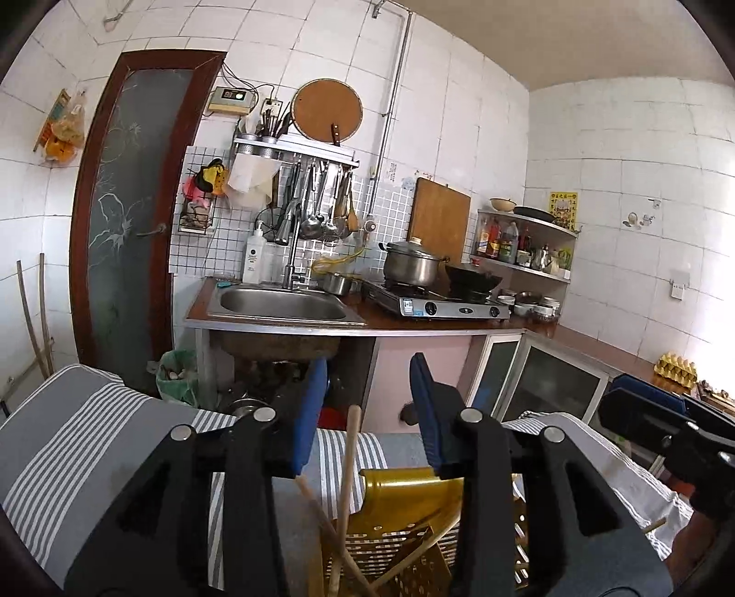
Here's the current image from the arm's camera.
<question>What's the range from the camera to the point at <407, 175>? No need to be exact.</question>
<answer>150 cm.</answer>
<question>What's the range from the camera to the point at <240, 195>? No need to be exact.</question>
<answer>104 cm.</answer>
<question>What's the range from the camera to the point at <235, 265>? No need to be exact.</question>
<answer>123 cm.</answer>
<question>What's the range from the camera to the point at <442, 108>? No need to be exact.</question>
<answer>149 cm.</answer>
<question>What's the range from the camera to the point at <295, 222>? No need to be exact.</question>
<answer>119 cm.</answer>
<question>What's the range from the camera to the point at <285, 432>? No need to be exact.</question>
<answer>7 cm.</answer>
